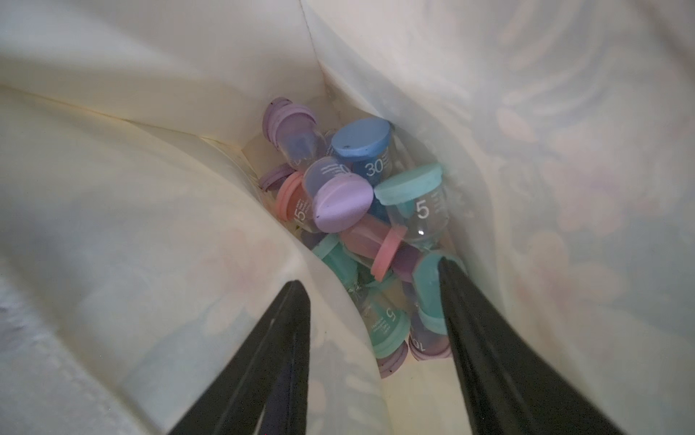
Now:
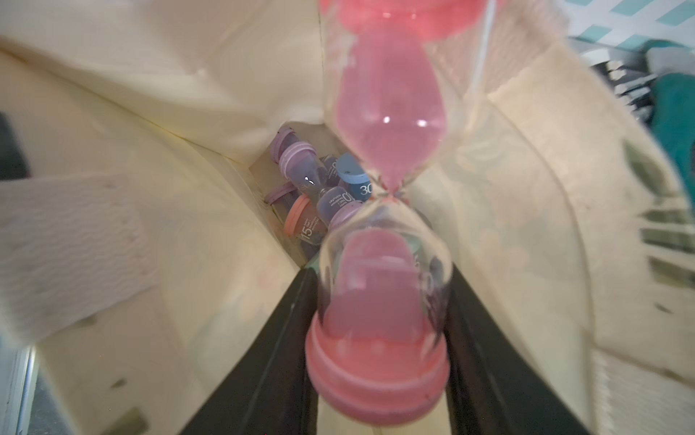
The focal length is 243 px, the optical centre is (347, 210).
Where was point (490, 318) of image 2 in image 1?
moved
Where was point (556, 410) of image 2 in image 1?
on the gripper
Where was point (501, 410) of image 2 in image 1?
on the gripper
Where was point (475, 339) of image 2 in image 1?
on the gripper
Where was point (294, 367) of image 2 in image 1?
on the gripper
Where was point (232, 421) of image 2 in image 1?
on the gripper
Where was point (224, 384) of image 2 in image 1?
on the gripper
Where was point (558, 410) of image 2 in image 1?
on the gripper
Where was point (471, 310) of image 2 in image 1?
on the gripper
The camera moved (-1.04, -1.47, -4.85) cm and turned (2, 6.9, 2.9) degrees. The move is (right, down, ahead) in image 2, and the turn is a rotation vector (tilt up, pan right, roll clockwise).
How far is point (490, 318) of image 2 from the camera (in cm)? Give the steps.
Match in image 1: it moved, so can't triangulate
Estimated depth: about 7.0 cm
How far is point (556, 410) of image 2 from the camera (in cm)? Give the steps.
Match in image 1: it moves with the camera, so can't triangulate
Estimated depth: about 5.0 cm
